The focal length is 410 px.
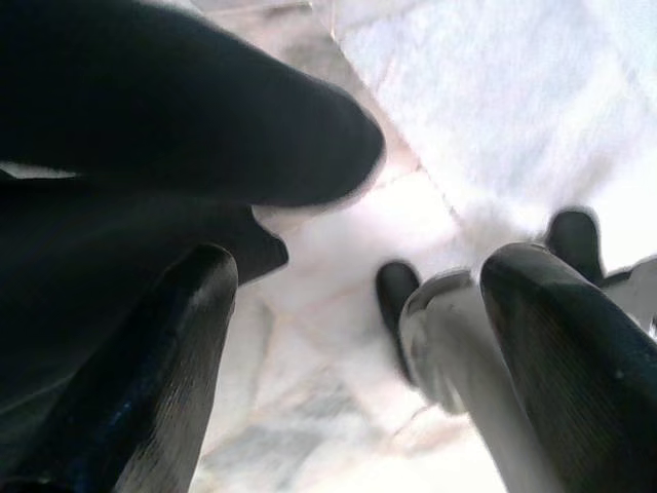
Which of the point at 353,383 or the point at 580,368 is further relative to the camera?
the point at 353,383

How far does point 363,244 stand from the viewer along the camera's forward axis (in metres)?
0.621

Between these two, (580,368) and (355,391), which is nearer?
(580,368)

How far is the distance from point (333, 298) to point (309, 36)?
1.287ft

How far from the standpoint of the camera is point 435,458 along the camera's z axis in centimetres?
64.1

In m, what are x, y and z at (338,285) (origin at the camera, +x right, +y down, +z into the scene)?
(0.008, 0.052, 0.623)

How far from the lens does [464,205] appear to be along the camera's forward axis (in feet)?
2.033

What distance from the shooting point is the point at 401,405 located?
2.080ft

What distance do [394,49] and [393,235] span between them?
277 millimetres

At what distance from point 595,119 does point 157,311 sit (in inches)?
28.62

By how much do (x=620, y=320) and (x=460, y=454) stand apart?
2.202ft

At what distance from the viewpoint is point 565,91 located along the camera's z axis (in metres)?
0.616

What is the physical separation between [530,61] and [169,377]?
0.706 metres

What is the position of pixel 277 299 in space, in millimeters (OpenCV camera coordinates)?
(-83, 73, 623)

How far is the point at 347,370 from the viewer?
0.630m

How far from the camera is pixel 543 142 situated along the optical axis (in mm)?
618

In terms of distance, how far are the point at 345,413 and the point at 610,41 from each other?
690mm

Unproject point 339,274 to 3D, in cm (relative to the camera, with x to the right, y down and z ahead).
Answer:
(1.0, 3.6, 62.3)

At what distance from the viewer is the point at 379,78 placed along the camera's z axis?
61.0cm

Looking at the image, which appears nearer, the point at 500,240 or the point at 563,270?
the point at 563,270

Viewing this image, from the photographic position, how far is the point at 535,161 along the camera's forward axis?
2.029 feet
